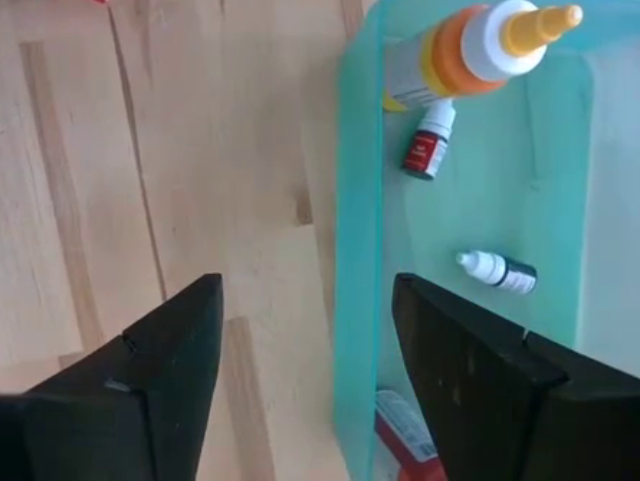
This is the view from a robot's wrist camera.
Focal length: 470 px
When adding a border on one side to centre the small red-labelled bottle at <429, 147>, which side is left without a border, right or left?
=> Left
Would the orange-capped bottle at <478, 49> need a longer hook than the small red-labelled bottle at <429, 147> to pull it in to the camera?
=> No
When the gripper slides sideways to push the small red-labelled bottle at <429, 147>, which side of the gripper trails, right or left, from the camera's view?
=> Left
